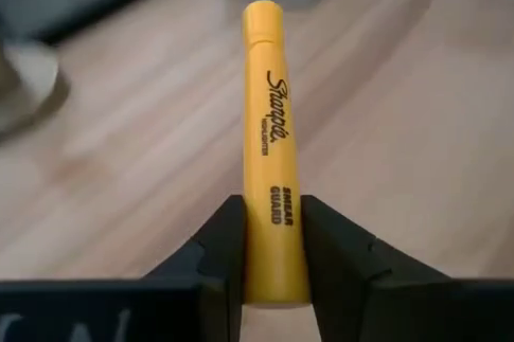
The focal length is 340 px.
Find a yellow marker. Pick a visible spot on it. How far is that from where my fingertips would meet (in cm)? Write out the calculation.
Where the fingertips would meet: pixel (275, 214), depth: about 11.0 cm
Yellow marker: pixel (277, 279), depth: about 8.4 cm
Forward = object depth - fingertip depth = 8.4 - 11.0 = -2.6 cm
Right of the fingertips: about -0.2 cm
Down from the fingertips: about 1.1 cm
Distance = sqrt(forward^2 + right^2 + down^2) = sqrt((-2.6)^2 + (-0.2)^2 + 1.1^2) = 2.8 cm
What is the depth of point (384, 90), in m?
0.239
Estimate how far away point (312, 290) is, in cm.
8.8
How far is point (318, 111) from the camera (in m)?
0.234
